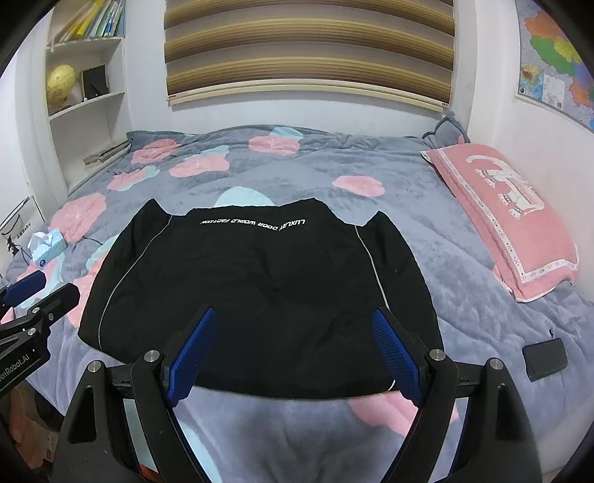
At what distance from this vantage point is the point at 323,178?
0.693 metres

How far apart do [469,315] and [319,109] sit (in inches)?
39.90

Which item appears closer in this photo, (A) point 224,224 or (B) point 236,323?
(B) point 236,323

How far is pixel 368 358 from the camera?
23.9 cm

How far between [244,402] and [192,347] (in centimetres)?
20.2

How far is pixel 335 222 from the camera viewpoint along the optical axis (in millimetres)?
381

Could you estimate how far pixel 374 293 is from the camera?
295 millimetres

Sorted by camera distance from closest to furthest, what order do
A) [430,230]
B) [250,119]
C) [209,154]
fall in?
[430,230] < [209,154] < [250,119]

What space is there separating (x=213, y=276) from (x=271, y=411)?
189 mm

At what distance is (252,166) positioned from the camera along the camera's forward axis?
2.490 feet

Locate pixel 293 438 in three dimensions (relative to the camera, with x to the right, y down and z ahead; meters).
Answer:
(-0.003, 0.213, 0.191)

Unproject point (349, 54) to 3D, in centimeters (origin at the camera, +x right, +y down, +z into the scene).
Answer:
(23.1, -84.0, 71.3)

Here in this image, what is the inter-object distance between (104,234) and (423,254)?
822 millimetres

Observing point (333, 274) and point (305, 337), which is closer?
point (305, 337)

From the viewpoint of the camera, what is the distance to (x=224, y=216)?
1.243 feet

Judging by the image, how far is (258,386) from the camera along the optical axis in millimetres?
225

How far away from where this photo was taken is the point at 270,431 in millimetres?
197
